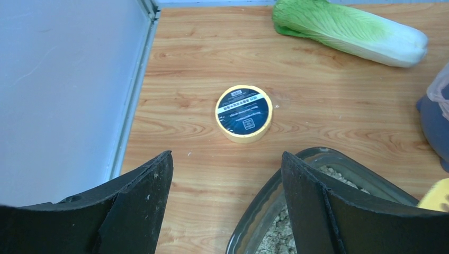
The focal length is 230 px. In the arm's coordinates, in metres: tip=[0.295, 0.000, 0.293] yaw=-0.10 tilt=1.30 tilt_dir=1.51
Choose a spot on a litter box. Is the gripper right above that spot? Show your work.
Litter box: at (266, 206)
Going straight down, the gripper lands at: (245, 200)
Offset right in the picture: about 0.033 m
Offset up in the picture: about -0.015 m
Picture right, in the arm's axes = (cos(yaw), sin(yaw)) = (cos(-0.10), sin(-0.10)) = (0.995, -0.100)
Picture up, in the arm's axes = (-sin(yaw), cos(yaw)) = (0.100, 0.995)
Move = offset right * picture right + offset up * picture up = 0.033 * (0.995, -0.100) + (-0.015) * (0.100, 0.995) = (0.031, -0.018) m
New position = tip + move = (0.295, 0.000) + (0.031, -0.018) = (0.326, -0.018) m
Distance to move = sqrt(0.031^2 + (-0.018)^2) = 0.036 m
Lined up (within 0.02 m)? 0.036 >= 0.02, so no
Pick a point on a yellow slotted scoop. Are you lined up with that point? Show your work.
Yellow slotted scoop: at (434, 202)
Going straight down, the gripper lands at: (245, 200)
Offset right in the picture: about 0.161 m
Offset up in the picture: about -0.024 m
Picture right, in the arm's axes = (cos(yaw), sin(yaw)) = (cos(-0.10), sin(-0.10)) = (0.995, -0.100)
Picture up, in the arm's axes = (-sin(yaw), cos(yaw)) = (0.100, 0.995)
Move = offset right * picture right + offset up * picture up = 0.161 * (0.995, -0.100) + (-0.024) * (0.100, 0.995) = (0.158, -0.040) m
New position = tip + move = (0.295, 0.000) + (0.158, -0.040) = (0.453, -0.040) m
Distance to move = sqrt(0.158^2 + (-0.040)^2) = 0.163 m
Lined up (within 0.02 m)? 0.163 >= 0.02, so no
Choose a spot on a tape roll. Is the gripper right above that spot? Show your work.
Tape roll: at (243, 108)
Going straight down, the gripper lands at: (245, 200)
Offset right in the picture: about 0.002 m
Offset up in the picture: about 0.161 m
Picture right, in the arm's axes = (cos(yaw), sin(yaw)) = (cos(-0.10), sin(-0.10)) = (0.995, -0.100)
Picture up, in the arm's axes = (-sin(yaw), cos(yaw)) = (0.100, 0.995)
Move = offset right * picture right + offset up * picture up = 0.002 * (0.995, -0.100) + 0.161 * (0.100, 0.995) = (0.018, 0.160) m
New position = tip + move = (0.295, 0.000) + (0.018, 0.160) = (0.313, 0.160) m
Distance to move = sqrt(0.018^2 + 0.160^2) = 0.161 m
Lined up (within 0.02 m)? 0.161 >= 0.02, so no
